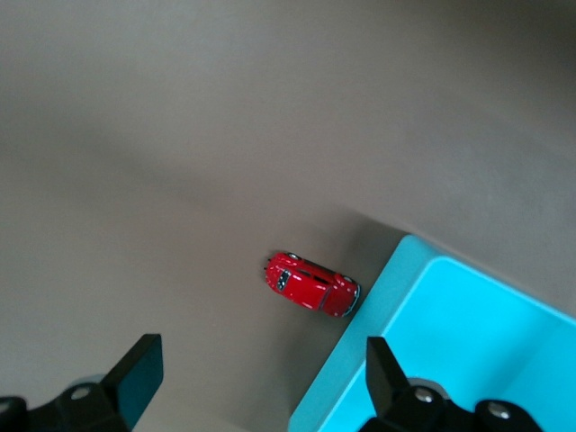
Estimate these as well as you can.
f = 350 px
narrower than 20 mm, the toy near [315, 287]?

Nope

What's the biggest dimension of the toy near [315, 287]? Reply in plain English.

Tip to tip, the toy near [315, 287] measures about 10.3 cm.

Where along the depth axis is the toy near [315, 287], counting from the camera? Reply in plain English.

The distance between the lens and the toy near [315, 287] is 35.9 cm.

